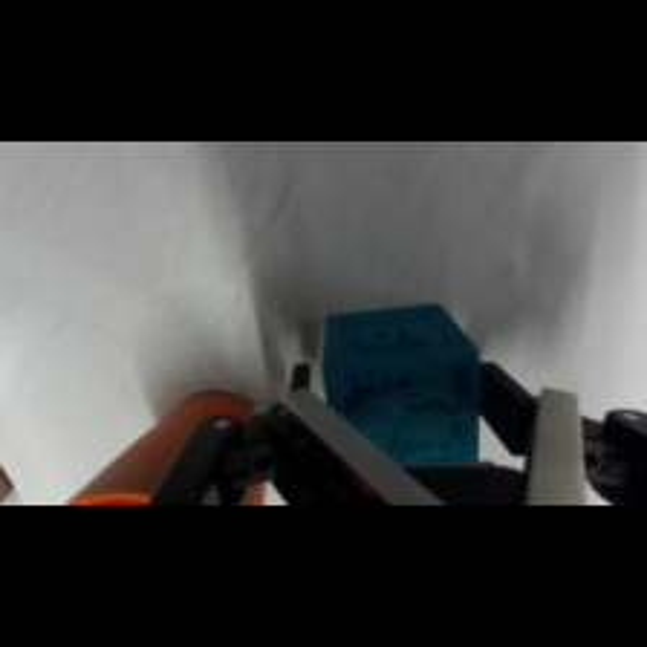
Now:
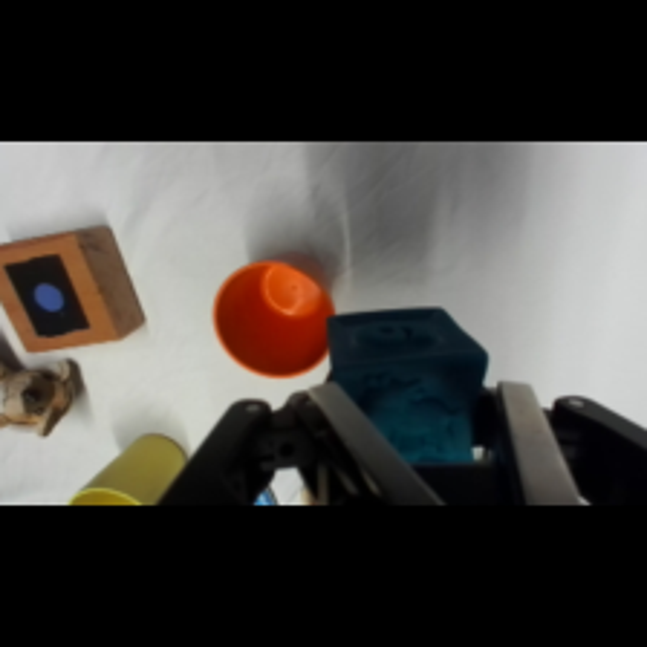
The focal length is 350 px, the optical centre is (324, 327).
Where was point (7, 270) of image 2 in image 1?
out of view
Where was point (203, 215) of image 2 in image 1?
[70, 347]
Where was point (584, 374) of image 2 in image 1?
out of view
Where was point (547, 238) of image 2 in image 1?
[597, 353]
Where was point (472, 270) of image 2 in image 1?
hidden
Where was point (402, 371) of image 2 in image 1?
moved
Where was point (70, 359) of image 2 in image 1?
out of view
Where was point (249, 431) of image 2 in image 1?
on the gripper
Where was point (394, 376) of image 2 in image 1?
moved
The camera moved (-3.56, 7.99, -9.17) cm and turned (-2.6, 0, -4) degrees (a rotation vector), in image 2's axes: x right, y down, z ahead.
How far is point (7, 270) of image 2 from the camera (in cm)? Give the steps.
In image 1: out of view, so can't triangulate
Depth ≈ 25.8 cm
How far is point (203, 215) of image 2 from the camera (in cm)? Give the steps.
In image 1: (70, 347)
Lens distortion: small
With the camera's turn undone = (70, 347) rotated by (2.6, 0, 4) degrees = (70, 313)
Shift in x = 70 - 203 = -133 px
Pixels from centre = 70 - 324 = -254 px
Depth = (focal length × move right - pixels from centre × move ahead) / shift = (350 × (-3.56) - (-254) × (-9.17)) / (-133) = (-1246 - 2329.18) / (-133) = -3575.18 / (-133) = 26.9 cm
